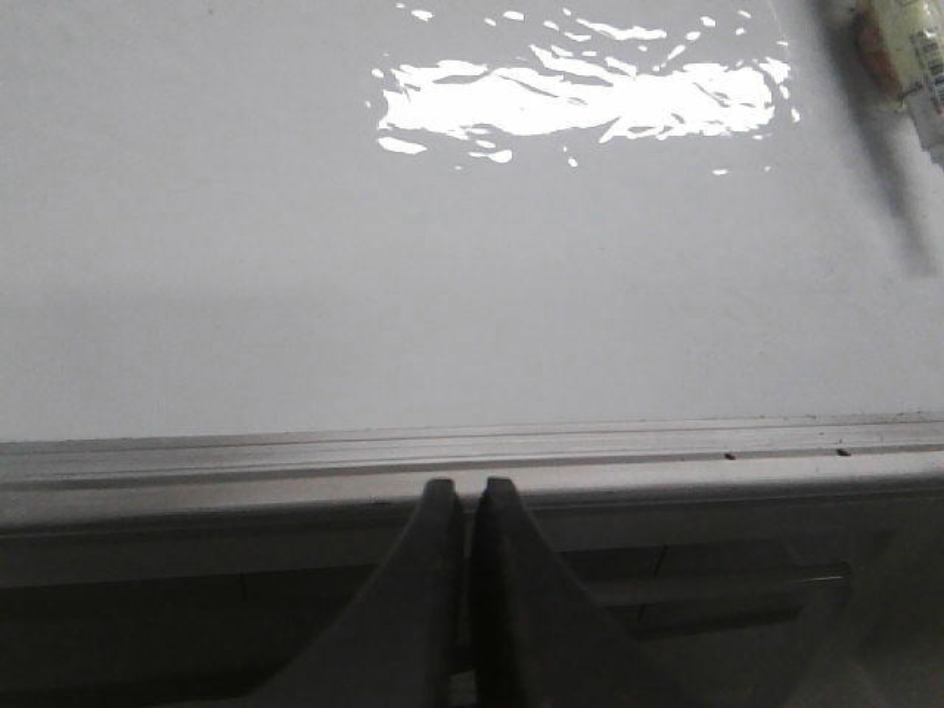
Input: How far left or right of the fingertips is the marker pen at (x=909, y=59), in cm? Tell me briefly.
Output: Around 13.0 centimeters to the right.
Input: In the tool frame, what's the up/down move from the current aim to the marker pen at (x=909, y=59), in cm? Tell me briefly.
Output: Looks like 6.9 centimeters up.
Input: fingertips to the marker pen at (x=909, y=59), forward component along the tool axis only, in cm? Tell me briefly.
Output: 12.9 centimeters forward.
